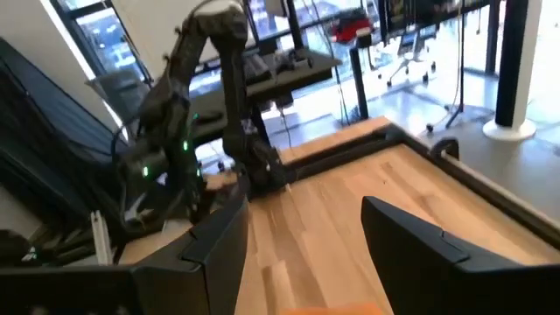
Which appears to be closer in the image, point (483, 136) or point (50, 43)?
point (483, 136)

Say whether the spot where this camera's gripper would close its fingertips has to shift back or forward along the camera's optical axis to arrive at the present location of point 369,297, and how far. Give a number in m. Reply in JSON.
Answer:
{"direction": "forward", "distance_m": 0.293}

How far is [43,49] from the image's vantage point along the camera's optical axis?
2.701m

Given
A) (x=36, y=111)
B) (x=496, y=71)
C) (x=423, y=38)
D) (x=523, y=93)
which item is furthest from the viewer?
(x=423, y=38)

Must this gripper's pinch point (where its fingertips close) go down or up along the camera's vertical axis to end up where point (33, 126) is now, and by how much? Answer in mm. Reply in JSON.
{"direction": "up", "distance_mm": 76}

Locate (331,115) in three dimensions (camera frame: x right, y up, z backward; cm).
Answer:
(48.8, 44.9, -302.5)

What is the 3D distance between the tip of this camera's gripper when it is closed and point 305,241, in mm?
440

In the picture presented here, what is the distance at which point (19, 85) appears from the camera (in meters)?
0.503

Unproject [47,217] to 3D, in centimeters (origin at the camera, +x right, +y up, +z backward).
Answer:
(-213.2, -54.1, -250.4)

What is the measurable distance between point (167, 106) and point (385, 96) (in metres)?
3.073

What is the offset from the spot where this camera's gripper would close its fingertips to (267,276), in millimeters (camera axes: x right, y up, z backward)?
(-42, -186, -376)

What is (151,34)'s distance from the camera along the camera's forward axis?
2.818 metres

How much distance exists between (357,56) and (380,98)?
0.852 metres

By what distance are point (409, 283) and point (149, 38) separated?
332.3 cm

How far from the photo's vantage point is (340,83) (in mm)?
3195

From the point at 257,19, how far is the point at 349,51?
1234 mm

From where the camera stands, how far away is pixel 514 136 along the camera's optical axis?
1908 mm

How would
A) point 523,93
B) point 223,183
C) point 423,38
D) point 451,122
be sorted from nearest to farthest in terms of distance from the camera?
point 223,183 → point 523,93 → point 451,122 → point 423,38

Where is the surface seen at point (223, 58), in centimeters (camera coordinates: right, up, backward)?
(-13.0, 20.8, -59.4)

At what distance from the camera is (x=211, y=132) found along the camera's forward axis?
40.52 inches

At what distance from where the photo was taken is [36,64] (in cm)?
271.6

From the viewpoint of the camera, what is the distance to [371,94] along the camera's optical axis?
332.1 centimetres

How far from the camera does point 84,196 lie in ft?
1.985

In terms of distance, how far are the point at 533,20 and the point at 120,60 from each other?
3639 millimetres

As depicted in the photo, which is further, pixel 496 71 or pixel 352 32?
pixel 496 71

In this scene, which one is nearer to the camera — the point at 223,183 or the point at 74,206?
the point at 223,183

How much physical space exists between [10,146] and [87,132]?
0.597m
